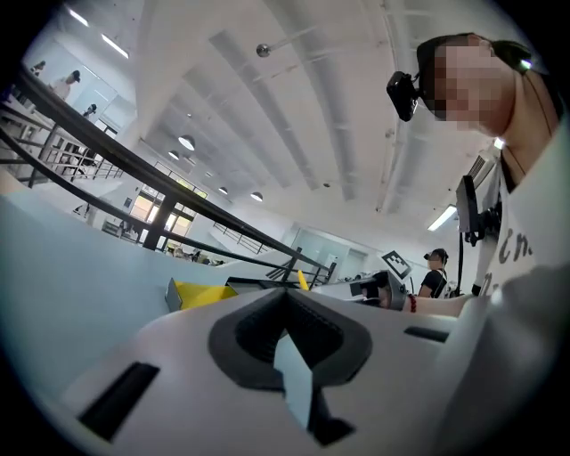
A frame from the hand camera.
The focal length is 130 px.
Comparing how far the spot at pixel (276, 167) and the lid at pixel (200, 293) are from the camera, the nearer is the lid at pixel (200, 293).
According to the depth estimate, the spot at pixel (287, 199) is 5.7 m from the camera.
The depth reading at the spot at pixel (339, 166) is 3.3 m.
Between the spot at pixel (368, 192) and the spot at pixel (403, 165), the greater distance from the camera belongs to the spot at pixel (368, 192).
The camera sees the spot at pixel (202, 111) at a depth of 3.0 m.
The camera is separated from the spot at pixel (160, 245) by 5.4 m.
